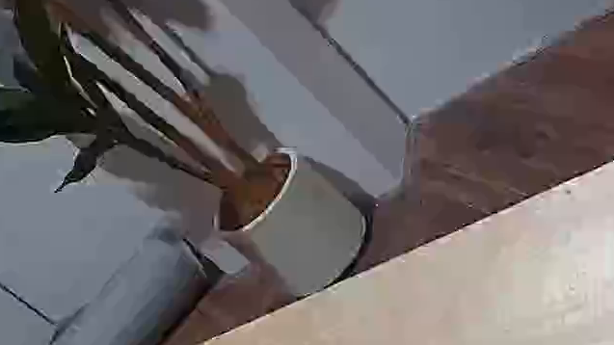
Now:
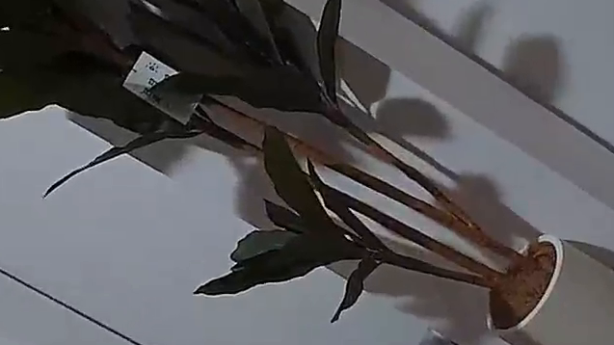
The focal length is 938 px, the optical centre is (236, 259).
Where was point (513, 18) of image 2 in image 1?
out of view
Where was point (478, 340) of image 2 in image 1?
[205, 238]
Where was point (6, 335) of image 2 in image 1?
out of view
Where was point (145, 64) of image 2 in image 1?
out of view
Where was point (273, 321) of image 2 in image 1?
out of view
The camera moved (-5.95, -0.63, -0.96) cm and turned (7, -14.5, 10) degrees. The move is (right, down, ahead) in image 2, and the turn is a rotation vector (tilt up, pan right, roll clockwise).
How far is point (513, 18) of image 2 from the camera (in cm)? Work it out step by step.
In image 1: out of view, so can't triangulate
Depth by eye ≈ 174.0 cm
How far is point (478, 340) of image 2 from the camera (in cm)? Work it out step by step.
In image 1: (205, 238)
Lens distortion: small
With the camera's turn undone = (205, 238) rotated by (-7, 14.5, -10) degrees = (452, 338)
Shift in x = 452 - 478 = -26 px
Pixels from centre = 452 - 236 = 216 px
Depth = (focal length · move right - pixels from centre · move ahead) / shift = (938 · (-5.95) - 216 · (-0.96)) / (-26) = (-5581.1 - (-207.36)) / (-26) = -5373.74 / (-26) = 206.7 cm
